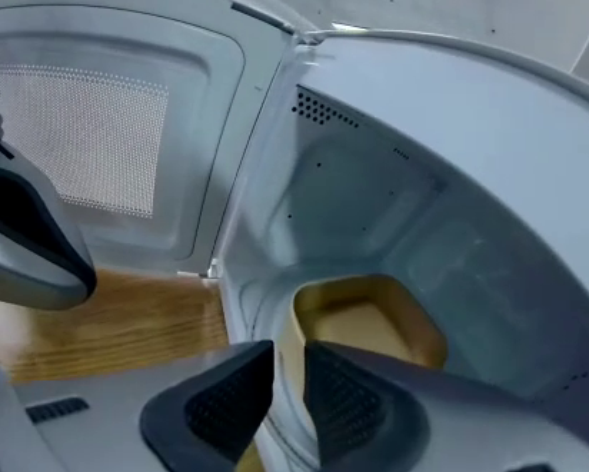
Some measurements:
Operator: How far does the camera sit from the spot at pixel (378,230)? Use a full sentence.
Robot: In this image, the depth of the spot at pixel (378,230) is roughly 0.301 m.
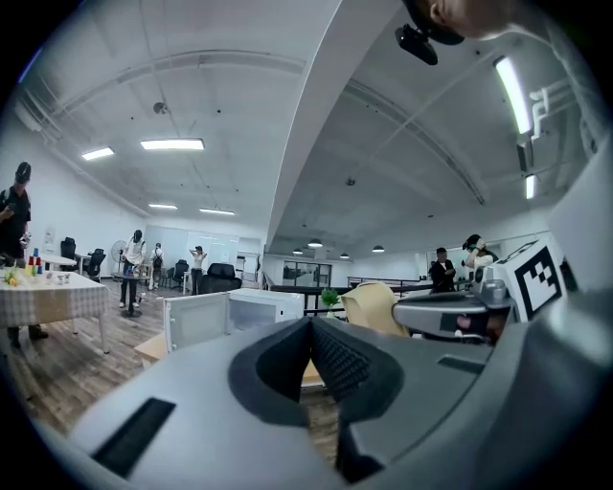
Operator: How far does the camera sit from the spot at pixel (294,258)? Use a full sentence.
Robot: In this image, the depth of the spot at pixel (294,258) is roughly 5.515 m.
